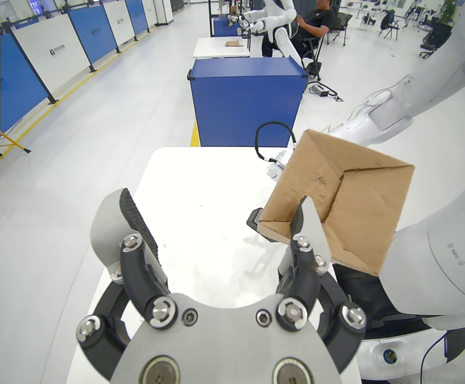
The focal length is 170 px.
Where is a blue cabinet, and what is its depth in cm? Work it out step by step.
Position in the image: (247, 102)
Endpoints: (193, 102), (300, 102)
Span in pixels = 300 - 193 = 107 px
True span ≈ 61.9 cm
Depth = focal length * true span / span in pixels = 170 * 61.9 / 107 = 98.3 cm
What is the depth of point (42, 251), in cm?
116.1
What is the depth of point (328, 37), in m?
4.580
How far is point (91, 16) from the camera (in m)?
3.144
